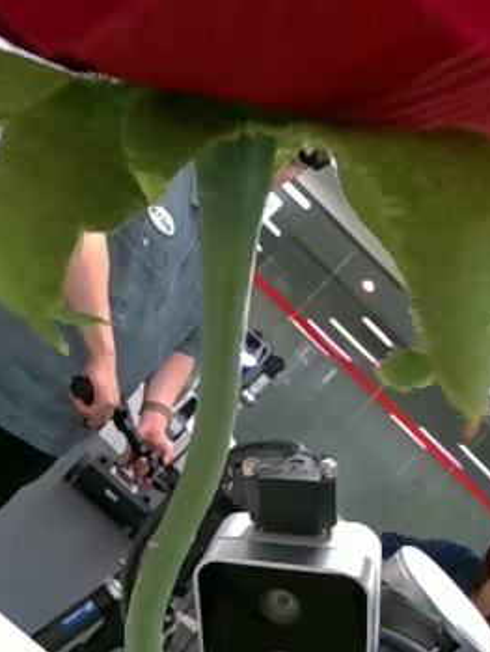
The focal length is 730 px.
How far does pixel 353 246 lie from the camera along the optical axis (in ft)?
19.759

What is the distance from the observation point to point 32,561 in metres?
3.133

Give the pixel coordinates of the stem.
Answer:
(207,470)

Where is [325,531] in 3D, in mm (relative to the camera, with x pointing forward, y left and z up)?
(201, -23, -58)

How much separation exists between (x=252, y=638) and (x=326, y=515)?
1.53 inches

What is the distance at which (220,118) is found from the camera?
0.081 m

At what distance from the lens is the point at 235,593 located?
18.5cm

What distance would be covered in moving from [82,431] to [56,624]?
1.408 feet

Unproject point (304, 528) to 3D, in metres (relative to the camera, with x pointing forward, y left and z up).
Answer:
(0.199, -0.017, -0.056)

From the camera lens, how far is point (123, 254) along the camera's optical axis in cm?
142.3

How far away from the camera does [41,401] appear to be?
1392 mm

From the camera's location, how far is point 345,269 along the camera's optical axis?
6.003 metres

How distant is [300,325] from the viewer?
5859 mm
